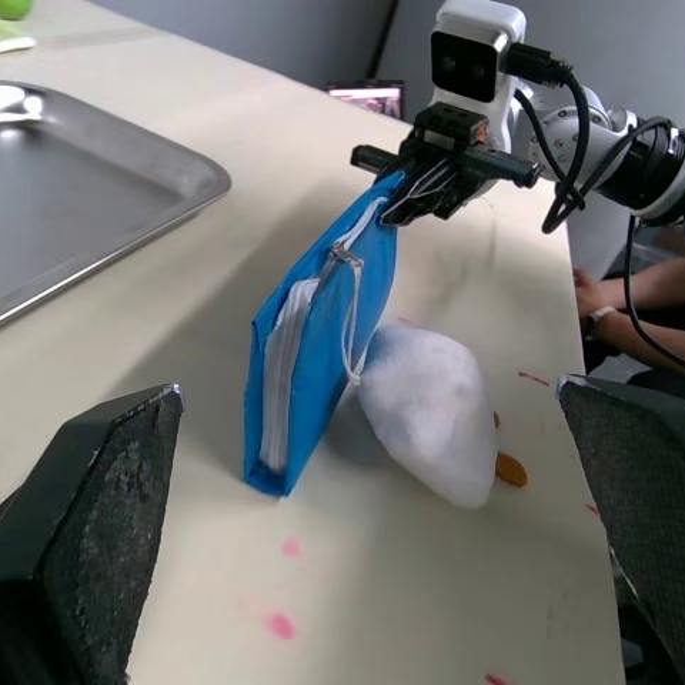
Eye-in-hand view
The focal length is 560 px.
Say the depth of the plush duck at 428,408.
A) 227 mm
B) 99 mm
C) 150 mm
A

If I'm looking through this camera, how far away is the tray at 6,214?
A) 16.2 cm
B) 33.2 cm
B

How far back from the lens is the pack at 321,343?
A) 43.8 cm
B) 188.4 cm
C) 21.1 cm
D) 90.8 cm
C

